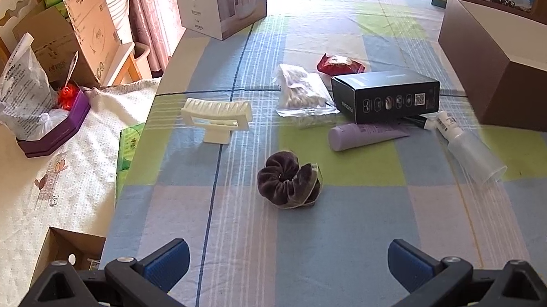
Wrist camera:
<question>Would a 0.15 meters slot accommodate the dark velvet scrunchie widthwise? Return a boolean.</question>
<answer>True</answer>
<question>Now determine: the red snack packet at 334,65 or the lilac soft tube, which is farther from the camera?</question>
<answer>The farther one is the red snack packet.</answer>
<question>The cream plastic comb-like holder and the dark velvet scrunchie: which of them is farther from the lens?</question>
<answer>The cream plastic comb-like holder, I'd say.</answer>
